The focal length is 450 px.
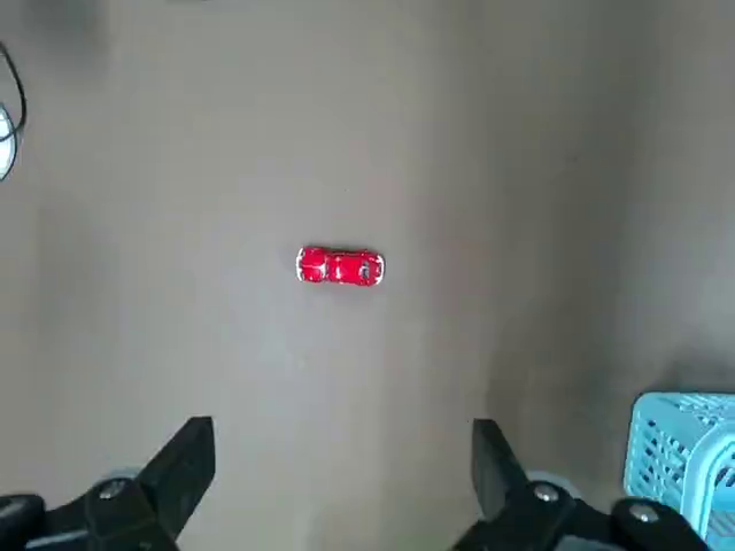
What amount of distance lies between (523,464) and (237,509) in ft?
1.440

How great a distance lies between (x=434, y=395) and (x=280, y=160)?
0.397 metres

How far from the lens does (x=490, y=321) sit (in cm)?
63.5

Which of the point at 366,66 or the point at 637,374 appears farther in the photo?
the point at 637,374

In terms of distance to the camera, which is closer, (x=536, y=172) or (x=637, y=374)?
(x=536, y=172)

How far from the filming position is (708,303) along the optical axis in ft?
2.078

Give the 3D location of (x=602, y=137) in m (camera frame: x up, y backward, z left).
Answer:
(0.196, -0.599, -0.315)

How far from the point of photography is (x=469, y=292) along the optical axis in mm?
629

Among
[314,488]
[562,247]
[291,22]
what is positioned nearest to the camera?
[291,22]

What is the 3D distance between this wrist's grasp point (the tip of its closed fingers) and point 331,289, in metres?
0.475

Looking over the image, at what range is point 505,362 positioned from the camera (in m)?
0.644

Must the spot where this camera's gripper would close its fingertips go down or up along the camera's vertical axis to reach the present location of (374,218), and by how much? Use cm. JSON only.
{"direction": "up", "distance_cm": 13.7}

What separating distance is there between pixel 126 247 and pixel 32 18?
0.310 m

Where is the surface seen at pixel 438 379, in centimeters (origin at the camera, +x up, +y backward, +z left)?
(-14.2, -64.7, -10.0)

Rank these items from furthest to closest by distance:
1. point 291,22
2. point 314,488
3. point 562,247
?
point 314,488, point 562,247, point 291,22

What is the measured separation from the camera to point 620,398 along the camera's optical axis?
2.143 feet

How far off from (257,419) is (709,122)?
753 mm

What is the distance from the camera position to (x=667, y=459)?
56.4 centimetres

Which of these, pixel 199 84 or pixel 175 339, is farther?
pixel 175 339

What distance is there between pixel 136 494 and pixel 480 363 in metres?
0.592

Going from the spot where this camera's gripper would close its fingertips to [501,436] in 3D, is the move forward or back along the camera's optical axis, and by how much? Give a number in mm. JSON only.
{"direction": "back", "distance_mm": 35}

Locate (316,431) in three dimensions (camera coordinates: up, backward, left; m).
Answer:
(-0.221, -0.657, 0.078)

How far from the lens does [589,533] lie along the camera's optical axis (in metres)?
0.091

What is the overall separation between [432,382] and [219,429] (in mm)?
321

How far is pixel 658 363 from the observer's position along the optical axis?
0.646m

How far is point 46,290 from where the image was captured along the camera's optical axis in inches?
24.56

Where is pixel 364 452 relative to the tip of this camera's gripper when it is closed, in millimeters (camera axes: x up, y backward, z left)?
(-205, -507, -1)
